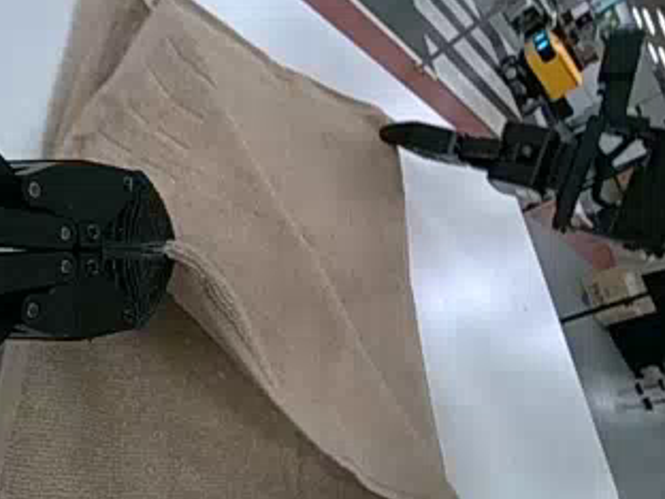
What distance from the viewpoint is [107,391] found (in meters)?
0.218

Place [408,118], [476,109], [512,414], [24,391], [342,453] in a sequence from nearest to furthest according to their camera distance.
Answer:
1. [24,391]
2. [342,453]
3. [512,414]
4. [408,118]
5. [476,109]

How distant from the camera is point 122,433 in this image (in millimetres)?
214

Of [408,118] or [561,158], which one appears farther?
[408,118]

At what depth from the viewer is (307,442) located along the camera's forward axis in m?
0.288

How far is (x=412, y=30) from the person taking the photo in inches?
150.18

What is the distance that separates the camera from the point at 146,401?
0.748 ft

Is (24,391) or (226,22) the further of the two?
(226,22)

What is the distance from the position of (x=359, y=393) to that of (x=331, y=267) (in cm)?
10.4

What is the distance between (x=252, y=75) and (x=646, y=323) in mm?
4630

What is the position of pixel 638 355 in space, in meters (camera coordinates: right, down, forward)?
(2.737, 0.946, 4.117)

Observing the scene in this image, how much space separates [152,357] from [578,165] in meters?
0.347

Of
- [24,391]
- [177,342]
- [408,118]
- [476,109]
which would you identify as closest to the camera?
[24,391]

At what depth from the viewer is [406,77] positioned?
3.251 meters

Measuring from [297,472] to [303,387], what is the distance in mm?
51

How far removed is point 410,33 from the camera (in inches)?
147.48

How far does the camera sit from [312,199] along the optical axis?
1.322 ft

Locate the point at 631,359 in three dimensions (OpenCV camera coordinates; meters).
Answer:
(2.710, 0.996, 4.163)

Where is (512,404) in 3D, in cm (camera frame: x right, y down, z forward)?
(20.9, 18.0, 53.5)

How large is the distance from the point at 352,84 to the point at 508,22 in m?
7.693

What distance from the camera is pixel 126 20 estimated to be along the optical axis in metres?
0.326

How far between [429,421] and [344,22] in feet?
9.498

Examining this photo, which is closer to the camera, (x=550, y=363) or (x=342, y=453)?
(x=342, y=453)
